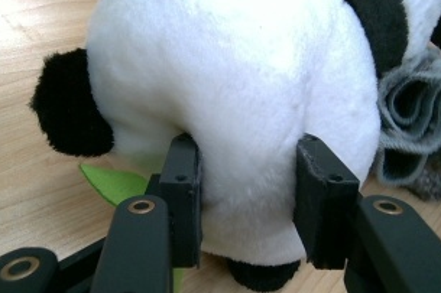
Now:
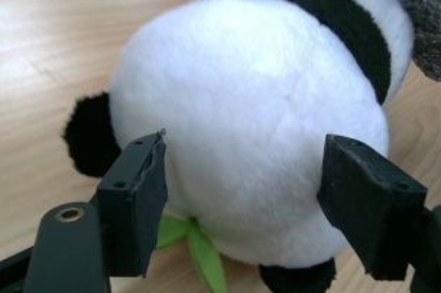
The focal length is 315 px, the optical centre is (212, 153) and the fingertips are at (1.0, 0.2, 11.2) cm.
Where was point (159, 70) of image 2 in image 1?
[153, 41]
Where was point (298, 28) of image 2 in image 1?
[320, 7]
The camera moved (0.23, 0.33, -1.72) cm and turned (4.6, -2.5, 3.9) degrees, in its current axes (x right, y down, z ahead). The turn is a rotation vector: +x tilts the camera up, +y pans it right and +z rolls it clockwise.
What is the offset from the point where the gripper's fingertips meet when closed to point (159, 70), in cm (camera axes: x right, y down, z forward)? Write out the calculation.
In image 1: (153, 41)
Lens distortion: small
With the camera's turn undone = (153, 41) rotated by (-4.6, 2.5, -3.9) degrees = (162, 73)
Shift in x = 162 − 159 = 3 px, too small to triangulate
Depth ≈ 13.3 cm
Right of the camera = (x − centre x) × depth ÷ focal length = (159 − 212) × 13.3 ÷ 315 = -2.2 cm
Down from the camera = (y − centre y) × depth ÷ focal length = (70 − 153) × 13.3 ÷ 315 = -3.5 cm
Offset = (right, down, depth) − fingertips = (-2.2, -3.5, 13.3) − (1.0, 0.2, 11.2) = (-3.2, -3.7, 2.1) cm
If I closed now, would that point be between the fingertips? no
